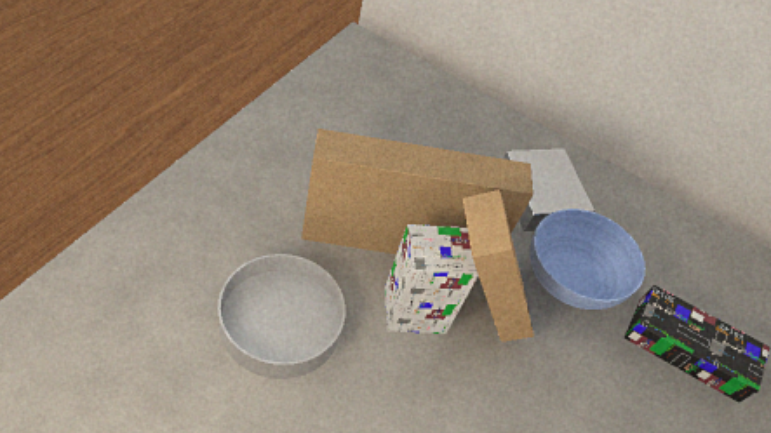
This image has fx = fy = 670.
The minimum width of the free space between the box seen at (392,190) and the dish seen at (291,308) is 5 cm.
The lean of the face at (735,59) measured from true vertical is 0 deg.
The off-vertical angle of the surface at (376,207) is 0 deg.
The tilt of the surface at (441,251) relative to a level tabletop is 0 deg.
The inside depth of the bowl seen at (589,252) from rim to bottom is 5 cm.
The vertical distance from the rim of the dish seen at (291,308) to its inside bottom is 3 cm.
